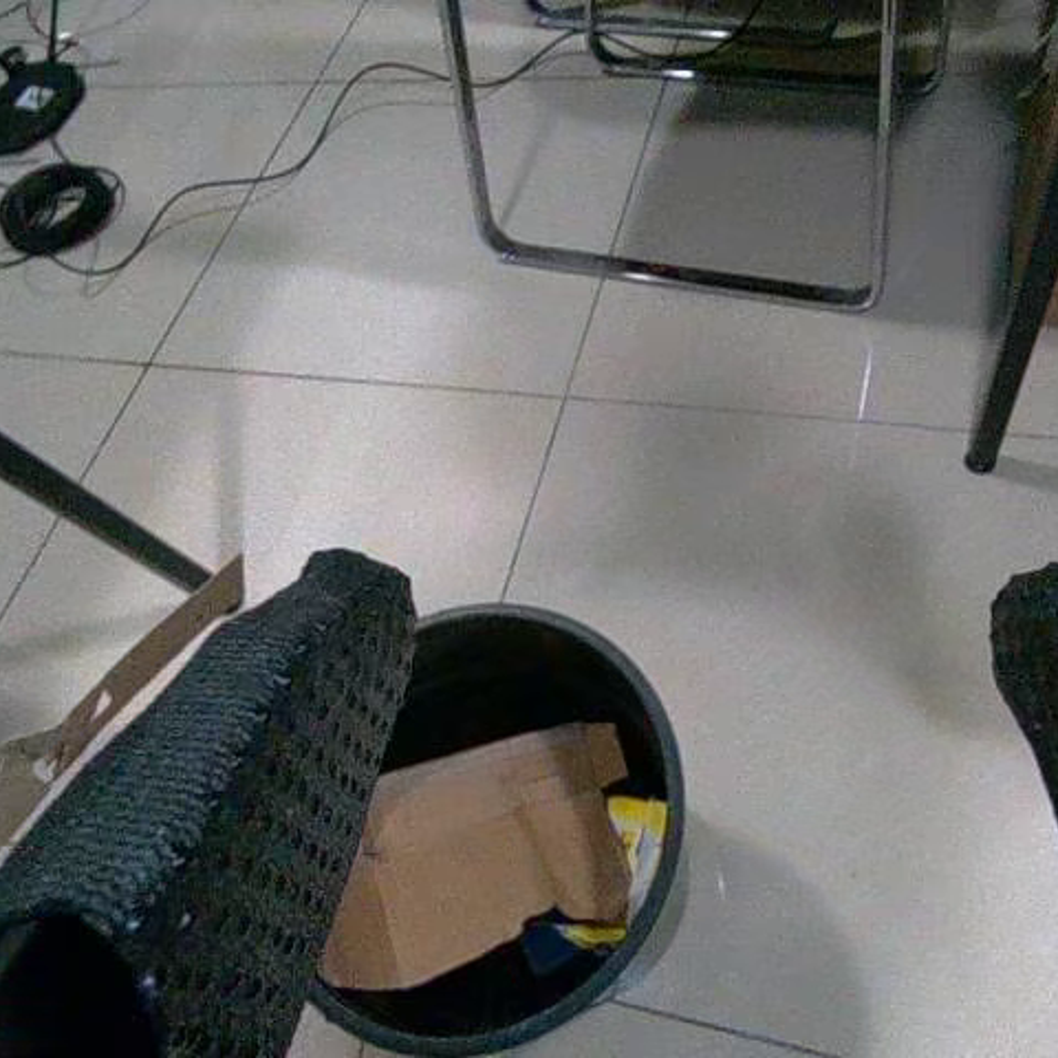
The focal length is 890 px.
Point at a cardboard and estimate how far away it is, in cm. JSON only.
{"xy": [494, 836], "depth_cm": 59.7}
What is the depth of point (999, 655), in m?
0.10
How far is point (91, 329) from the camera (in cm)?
114.2
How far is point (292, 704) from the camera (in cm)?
6.9
